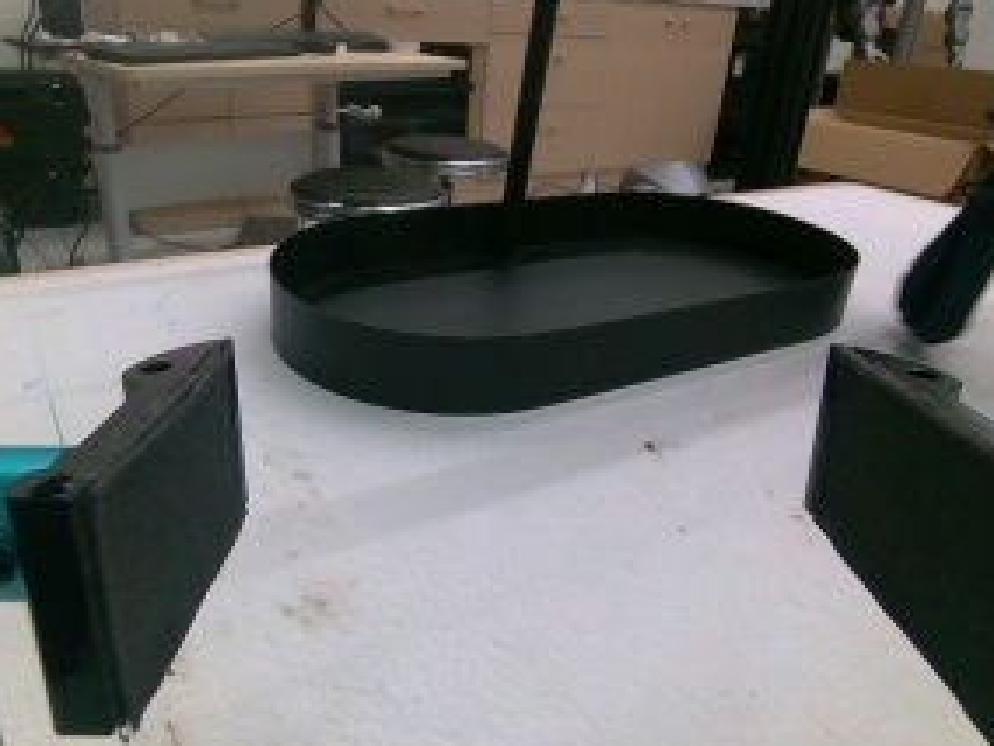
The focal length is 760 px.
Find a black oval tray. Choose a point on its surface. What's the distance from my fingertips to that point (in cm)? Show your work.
Where the fingertips would meet: pixel (516, 400), depth ≈ 11.4 cm
Black oval tray: pixel (460, 309), depth ≈ 36.3 cm
Forward = object depth - fingertip depth = 36.3 - 11.4 = 24.9 cm
Right of the fingertips ≈ -0.6 cm
Down from the fingertips ≈ -2.7 cm
Distance = sqrt(forward^2 + right^2 + down^2) = sqrt(24.9^2 + (-0.6)^2 + (-2.7)^2) = 25.1 cm
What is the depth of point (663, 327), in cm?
29.4
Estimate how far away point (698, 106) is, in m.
3.11
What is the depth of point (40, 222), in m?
2.59
